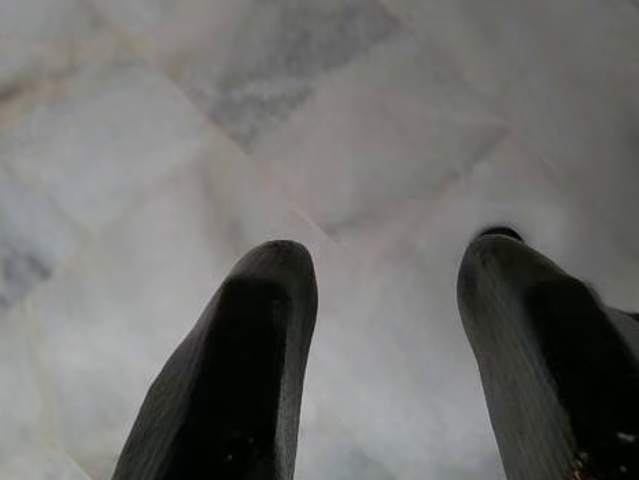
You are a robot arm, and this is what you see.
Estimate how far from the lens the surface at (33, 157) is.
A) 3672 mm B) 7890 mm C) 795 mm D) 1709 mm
C
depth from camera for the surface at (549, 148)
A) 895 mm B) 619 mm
B
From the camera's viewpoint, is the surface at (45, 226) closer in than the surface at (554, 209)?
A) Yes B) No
B
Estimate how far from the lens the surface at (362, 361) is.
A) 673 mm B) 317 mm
A
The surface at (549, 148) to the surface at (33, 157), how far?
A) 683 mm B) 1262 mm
A
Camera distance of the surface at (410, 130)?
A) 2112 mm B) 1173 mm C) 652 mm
C
